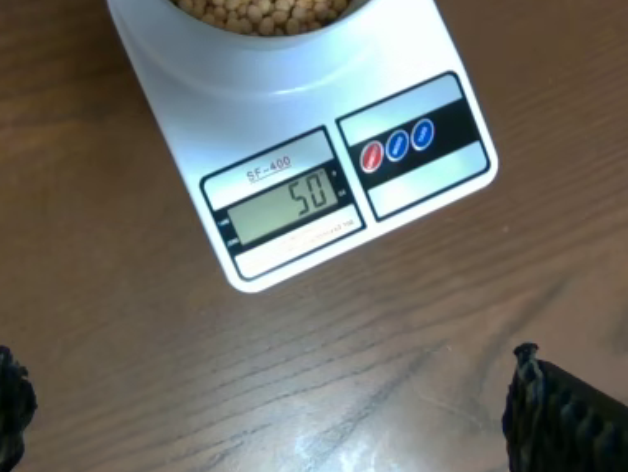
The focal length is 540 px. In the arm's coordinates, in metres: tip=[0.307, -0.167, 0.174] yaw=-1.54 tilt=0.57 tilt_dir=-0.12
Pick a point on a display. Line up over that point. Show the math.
Display: at (304, 197)
Going straight down, the gripper lands at: (237, 302)
Error right in the picture ~ 0.031 m
Error up in the picture ~ 0.053 m
Picture right, in the arm's axes = (cos(yaw), sin(yaw)) = (cos(-1.54), sin(-1.54)) = (0.031, -1.000)
Picture up, in the arm's axes = (-sin(yaw), cos(yaw)) = (1.000, 0.031)
Move = error right * picture right + error up * picture up = 0.031 * (0.031, -1.000) + 0.053 * (1.000, 0.031) = (0.054, -0.029) m
Target = tip + move = (0.307, -0.167) + (0.054, -0.029) = (0.361, -0.196) m
Distance to move = sqrt(0.054**2 + (-0.029)**2) = 0.061 m
Lined up already (within 0.02 m)? 0.061 >= 0.02, so no
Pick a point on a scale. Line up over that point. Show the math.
Scale: at (322, 124)
Going straight down, the gripper lands at: (237, 302)
Error right in the picture ~ 0.039 m
Error up in the picture ~ 0.088 m
Picture right, in the arm's axes = (cos(yaw), sin(yaw)) = (cos(-1.54), sin(-1.54)) = (0.031, -1.000)
Picture up, in the arm's axes = (-sin(yaw), cos(yaw)) = (1.000, 0.031)
Move = error right * picture right + error up * picture up = 0.039 * (0.031, -1.000) + 0.088 * (1.000, 0.031) = (0.089, -0.036) m
Target = tip + move = (0.307, -0.167) + (0.089, -0.036) = (0.396, -0.203) m
Distance to move = sqrt(0.089**2 + (-0.036)**2) = 0.096 m
Lined up already (within 0.02 m)? 0.096 >= 0.02, so no
